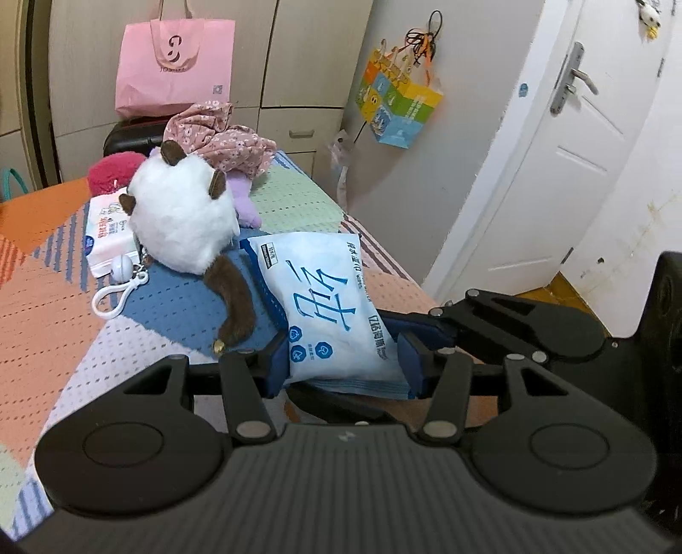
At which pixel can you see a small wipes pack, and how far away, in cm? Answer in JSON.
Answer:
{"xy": [107, 230], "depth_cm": 17.7}

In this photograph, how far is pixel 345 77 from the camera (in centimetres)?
100.3

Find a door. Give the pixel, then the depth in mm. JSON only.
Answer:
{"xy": [554, 171], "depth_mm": 778}

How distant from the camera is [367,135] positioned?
1.028 meters

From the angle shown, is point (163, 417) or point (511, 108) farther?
point (511, 108)

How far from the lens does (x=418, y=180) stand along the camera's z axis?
2.817 feet

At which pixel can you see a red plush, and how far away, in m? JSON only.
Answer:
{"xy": [115, 171], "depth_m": 0.214}

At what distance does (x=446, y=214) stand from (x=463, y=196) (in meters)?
0.080

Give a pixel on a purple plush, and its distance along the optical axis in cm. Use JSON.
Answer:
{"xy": [243, 196], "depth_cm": 24.6}

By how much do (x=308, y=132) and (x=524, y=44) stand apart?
807 millimetres

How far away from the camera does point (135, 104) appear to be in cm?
58.1

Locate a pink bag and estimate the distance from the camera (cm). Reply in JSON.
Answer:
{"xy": [175, 64], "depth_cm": 59.2}

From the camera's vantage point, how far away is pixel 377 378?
0.138 m

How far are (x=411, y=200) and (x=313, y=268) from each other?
0.800 meters

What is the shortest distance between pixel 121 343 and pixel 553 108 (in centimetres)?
90.4

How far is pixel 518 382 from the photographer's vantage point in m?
0.073

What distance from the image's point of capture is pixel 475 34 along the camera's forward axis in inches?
22.62

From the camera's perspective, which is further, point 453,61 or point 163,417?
point 453,61

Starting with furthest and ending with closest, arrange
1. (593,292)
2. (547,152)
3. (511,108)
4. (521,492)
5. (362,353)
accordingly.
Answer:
(593,292) → (547,152) → (511,108) → (362,353) → (521,492)

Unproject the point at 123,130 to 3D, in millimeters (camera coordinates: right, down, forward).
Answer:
(-558, -335, 608)

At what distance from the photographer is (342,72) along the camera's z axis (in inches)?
38.57

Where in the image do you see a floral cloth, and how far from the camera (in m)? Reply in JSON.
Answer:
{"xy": [218, 137], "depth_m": 0.211}

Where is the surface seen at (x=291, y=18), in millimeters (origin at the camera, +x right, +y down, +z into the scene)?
(-161, -744, 750)
